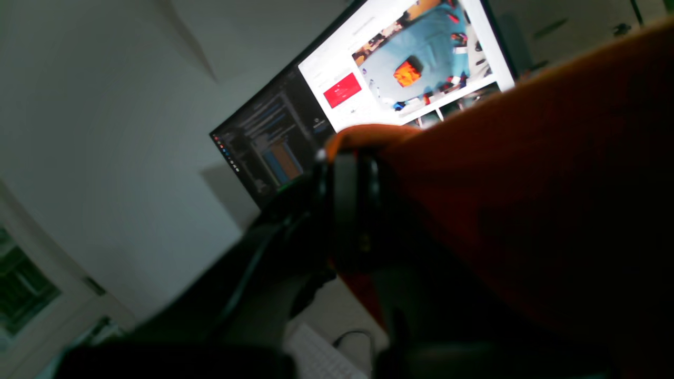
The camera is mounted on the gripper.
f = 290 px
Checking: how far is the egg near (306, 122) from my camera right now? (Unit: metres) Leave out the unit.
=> Not in the image.
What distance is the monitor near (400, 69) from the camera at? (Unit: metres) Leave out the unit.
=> 0.45
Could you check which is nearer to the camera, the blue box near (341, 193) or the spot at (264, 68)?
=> Blue box not found.
